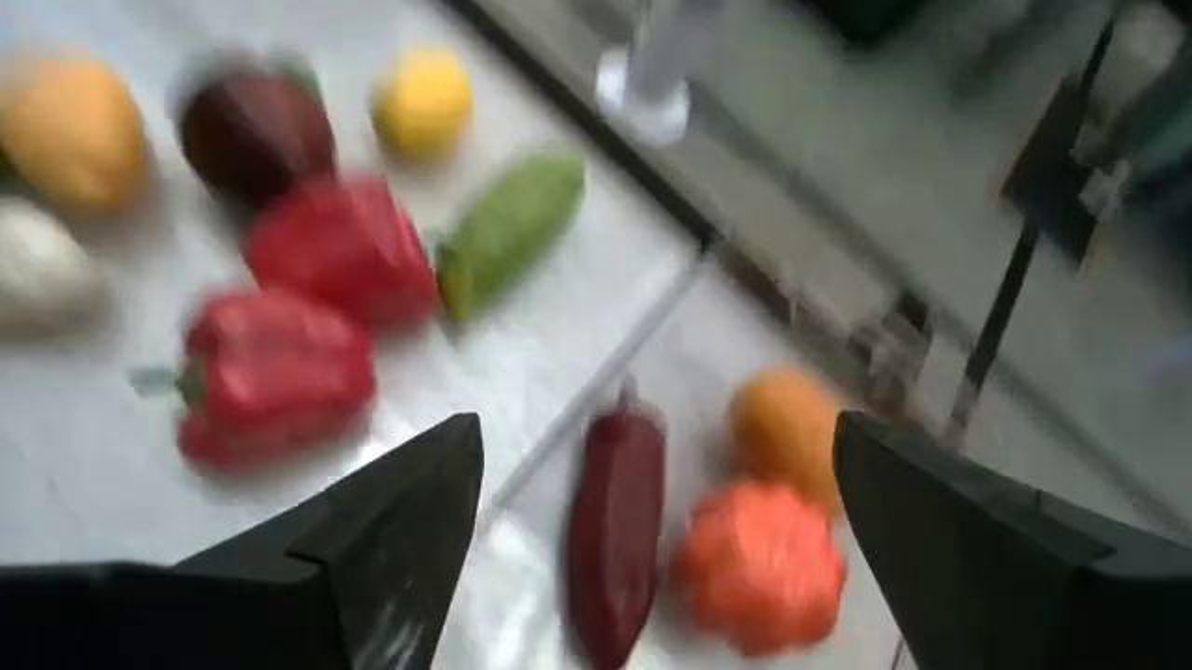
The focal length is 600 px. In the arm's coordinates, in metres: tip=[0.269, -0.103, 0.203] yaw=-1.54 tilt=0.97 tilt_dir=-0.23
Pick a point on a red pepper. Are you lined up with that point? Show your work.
Red pepper: at (332, 248)
Where the gripper would land if it went straight down: (471, 604)
Error right in the image ≈ -0.090 m
Error up in the image ≈ 0.135 m
Image right, in the arm's axes = (cos(yaw), sin(yaw)) = (cos(-1.54), sin(-1.54)) = (0.031, -1.000)
Image up, in the arm's axes = (-sin(yaw), cos(yaw)) = (1.000, 0.031)
Move = error right × image right + error up × image up = -0.090 × (0.031, -1.000) + 0.135 × (1.000, 0.031) = (0.132, 0.094) m
New position = tip + move = (0.269, -0.103) + (0.132, 0.094) = (0.401, -0.009) m
Length of the move = √(0.132² + 0.094²) = 0.162 m
Lined up (within 0.02 m)? 0.162 ≥ 0.02, so no
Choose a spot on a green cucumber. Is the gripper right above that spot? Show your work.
Green cucumber: at (514, 222)
Where the gripper would land if it went straight down: (471, 604)
Error right in the image ≈ -0.008 m, after correcting for the viewing angle (in raw pixels, the point is right of the landing spot)
Error up in the image ≈ 0.183 m
Image right, in the arm's axes = (cos(yaw), sin(yaw)) = (cos(-1.54), sin(-1.54)) = (0.031, -1.000)
Image up, in the arm's axes = (-sin(yaw), cos(yaw)) = (1.000, 0.031)
Move = error right × image right + error up × image up = -0.008 × (0.031, -1.000) + 0.183 × (1.000, 0.031) = (0.183, 0.014) m
New position = tip + move = (0.269, -0.103) + (0.183, 0.014) = (0.452, -0.089) m
Length of the move = √(0.183² + 0.014²) = 0.184 m
Lined up (within 0.02 m)? 0.184 ≥ 0.02, so no
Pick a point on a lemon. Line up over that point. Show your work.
Lemon: at (423, 95)
Where the gripper would land if it went straight down: (471, 604)
Error right in the image ≈ -0.069 m
Error up in the image ≈ 0.258 m
Image right, in the arm's axes = (cos(yaw), sin(yaw)) = (cos(-1.54), sin(-1.54)) = (0.031, -1.000)
Image up, in the arm's axes = (-sin(yaw), cos(yaw)) = (1.000, 0.031)
Move = error right × image right + error up × image up = -0.069 × (0.031, -1.000) + 0.258 × (1.000, 0.031) = (0.256, 0.077) m
New position = tip + move = (0.269, -0.103) + (0.256, 0.077) = (0.525, -0.026) m
Length of the move = √(0.256² + 0.077²) = 0.267 m
Lined up before the move (within 0.02 m)? 0.267 ≥ 0.02, so no
